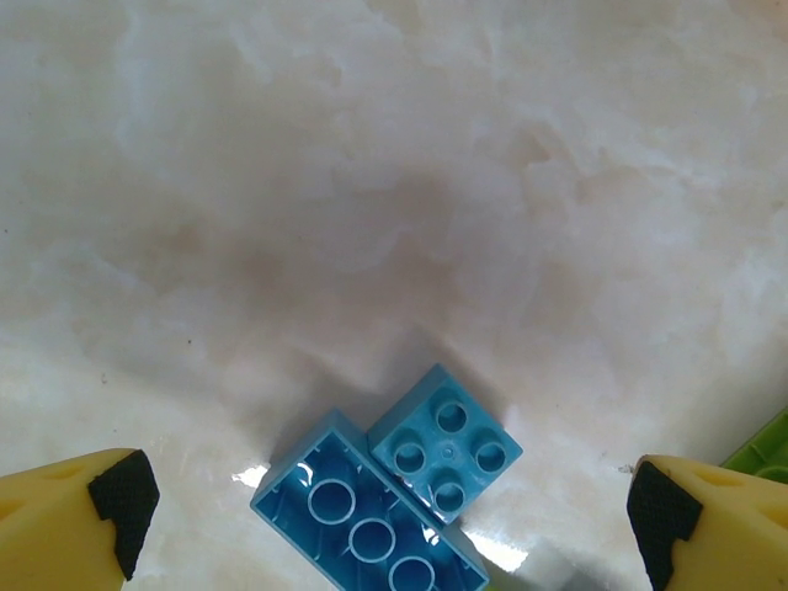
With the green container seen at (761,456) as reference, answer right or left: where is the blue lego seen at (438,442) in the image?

Left.

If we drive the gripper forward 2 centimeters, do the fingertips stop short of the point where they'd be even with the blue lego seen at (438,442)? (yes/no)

Yes.

